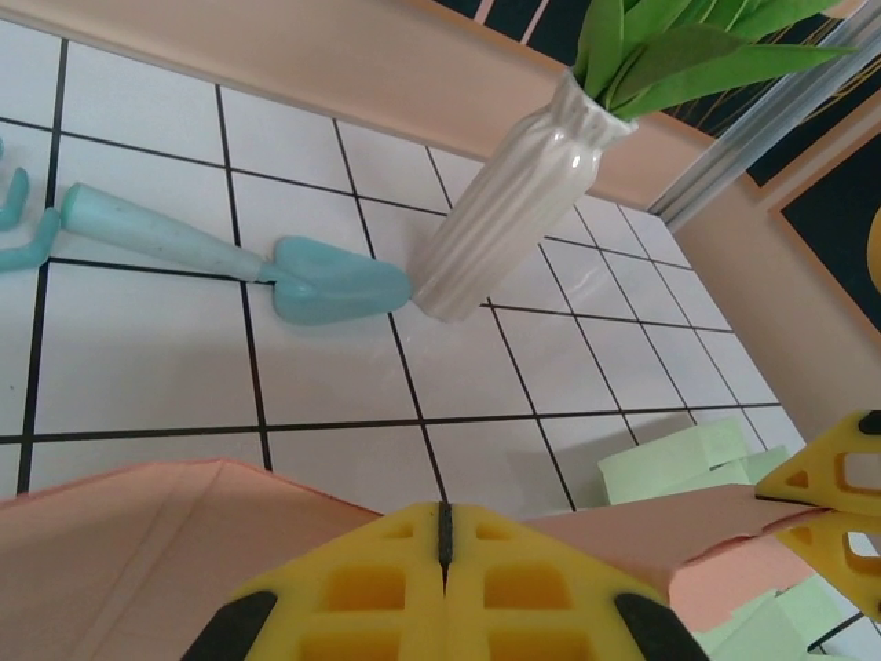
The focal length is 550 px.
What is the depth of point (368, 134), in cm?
50.1
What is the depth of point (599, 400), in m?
0.449
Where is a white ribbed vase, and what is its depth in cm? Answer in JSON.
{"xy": [543, 165], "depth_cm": 30.5}
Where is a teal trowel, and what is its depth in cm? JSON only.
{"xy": [325, 282], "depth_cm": 35.4}
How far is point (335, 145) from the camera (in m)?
0.464
